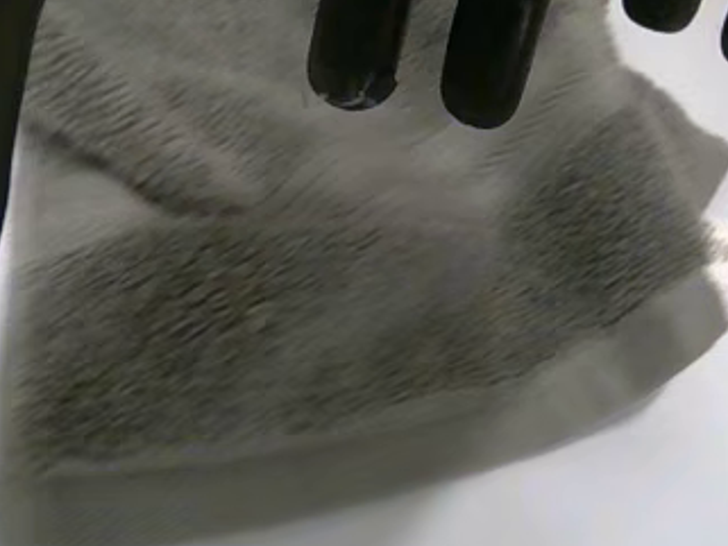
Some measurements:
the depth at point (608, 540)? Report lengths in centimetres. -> Along the camera's viewing axis, point (608, 540) is 24.0 cm out.
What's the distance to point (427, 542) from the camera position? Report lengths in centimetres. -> Point (427, 542) lies at roughly 21.6 cm from the camera.
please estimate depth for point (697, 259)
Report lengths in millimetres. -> The estimated depth of point (697, 259) from the camera is 249 mm.
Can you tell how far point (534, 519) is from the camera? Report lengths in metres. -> Relative to the camera, point (534, 519) sits at a depth of 0.233 m.
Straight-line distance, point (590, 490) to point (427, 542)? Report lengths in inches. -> distance from point (590, 490) to point (427, 542) is roughly 2.2 in
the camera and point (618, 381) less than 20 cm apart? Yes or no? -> No
